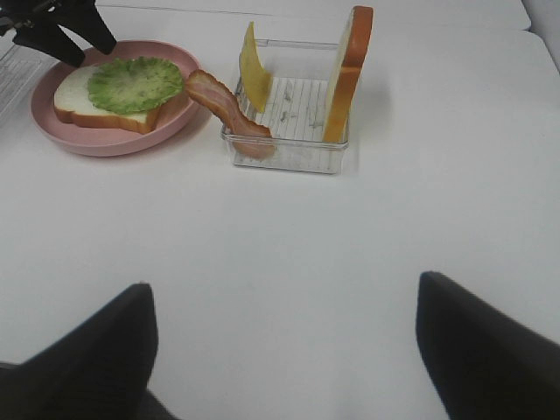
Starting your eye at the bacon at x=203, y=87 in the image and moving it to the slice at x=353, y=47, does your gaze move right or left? Right.
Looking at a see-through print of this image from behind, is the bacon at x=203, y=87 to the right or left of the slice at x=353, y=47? Right.
